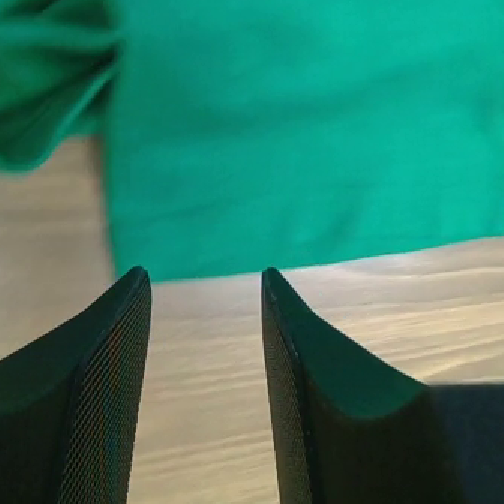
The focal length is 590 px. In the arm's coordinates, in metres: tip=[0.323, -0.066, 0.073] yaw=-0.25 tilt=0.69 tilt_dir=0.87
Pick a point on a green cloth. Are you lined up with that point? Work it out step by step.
Green cloth: pixel (311, 38)
Going straight down, the gripper lands at: (153, 221)
Offset right in the image: about 0.054 m
Offset up in the image: about 0.060 m
Image right, in the arm's axes = (cos(yaw), sin(yaw)) = (cos(-0.25), sin(-0.25)) = (0.969, -0.247)
Image up, in the arm's axes = (-sin(yaw), cos(yaw)) = (0.247, 0.969)
Move = offset right * image right + offset up * image up = 0.054 * (0.969, -0.247) + 0.060 * (0.247, 0.969) = (0.067, 0.045) m
Target = tip + move = (0.323, -0.066) + (0.067, 0.045) = (0.390, -0.021) m
Distance to move = sqrt(0.067^2 + 0.045^2) = 0.081 m
Lined up (within 0.02 m)? 0.081 >= 0.02, so no
